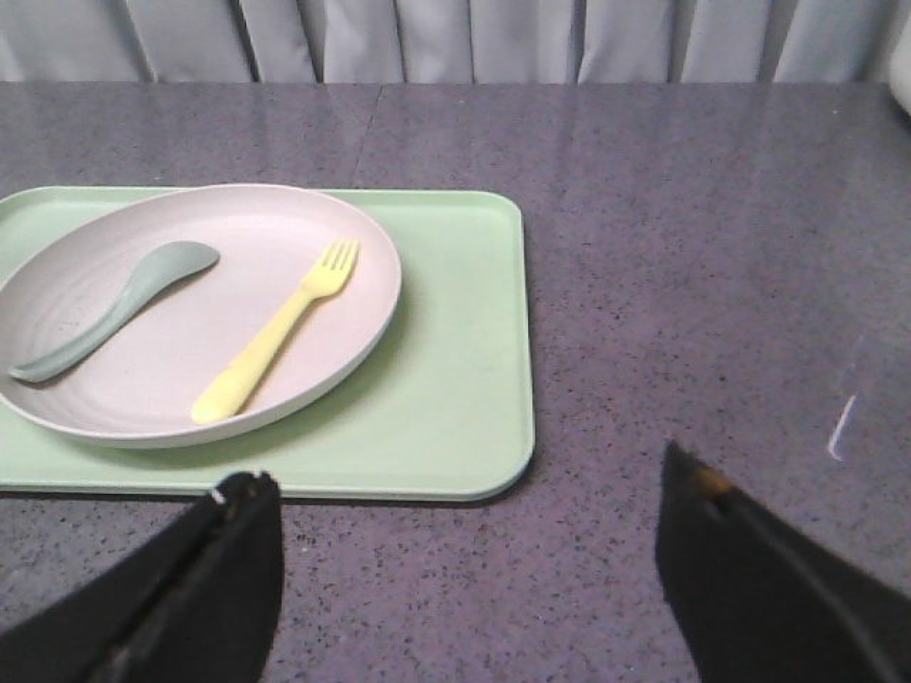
range to the plate at (128, 397) from gripper tips = 0.309 meters.
the tray at (432, 423) along-axis offset from the jaw tips = 0.219 meters.
lateral gap from the fingertips to the tray at (432, 423) = Left: 0.014 meters.
